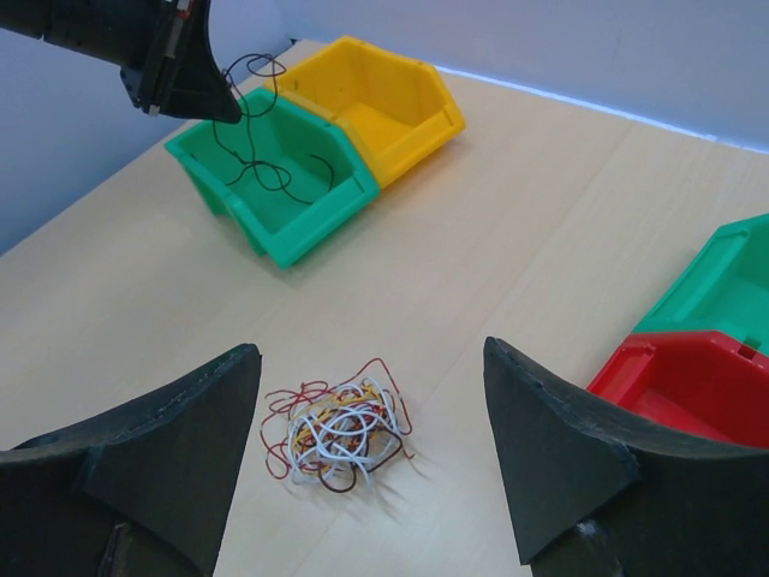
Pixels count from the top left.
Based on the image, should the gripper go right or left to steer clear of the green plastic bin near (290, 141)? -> Right.
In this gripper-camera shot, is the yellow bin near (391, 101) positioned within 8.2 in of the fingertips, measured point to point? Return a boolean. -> False
